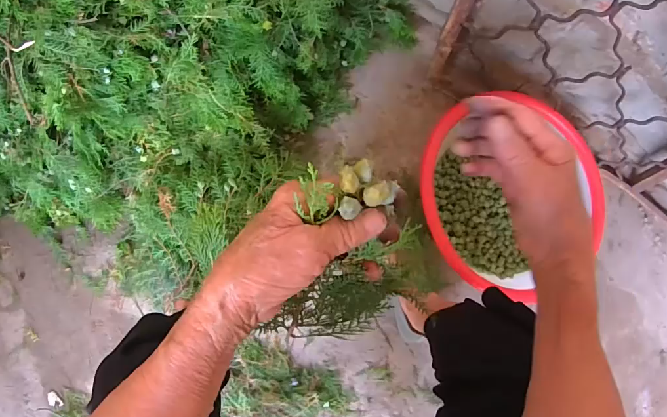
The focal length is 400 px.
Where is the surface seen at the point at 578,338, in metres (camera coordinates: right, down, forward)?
(0.173, 0.083, 0.232)

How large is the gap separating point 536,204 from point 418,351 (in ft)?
1.722

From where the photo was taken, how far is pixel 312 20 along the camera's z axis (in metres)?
0.606

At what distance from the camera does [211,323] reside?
8.73 inches

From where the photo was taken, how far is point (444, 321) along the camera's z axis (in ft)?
1.559

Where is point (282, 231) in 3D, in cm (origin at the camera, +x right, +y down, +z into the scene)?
(-2.9, 1.3, 22.7)

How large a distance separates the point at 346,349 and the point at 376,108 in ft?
1.515

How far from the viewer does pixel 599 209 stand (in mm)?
642

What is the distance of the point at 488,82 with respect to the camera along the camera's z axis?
0.770m

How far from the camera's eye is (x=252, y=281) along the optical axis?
222mm

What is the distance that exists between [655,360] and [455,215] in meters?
0.699

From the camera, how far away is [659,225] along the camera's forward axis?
76.3 cm

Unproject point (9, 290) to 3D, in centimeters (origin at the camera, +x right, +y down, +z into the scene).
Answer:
(-72.5, 15.8, 67.6)

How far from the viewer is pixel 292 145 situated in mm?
757

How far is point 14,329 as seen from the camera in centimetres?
65.2
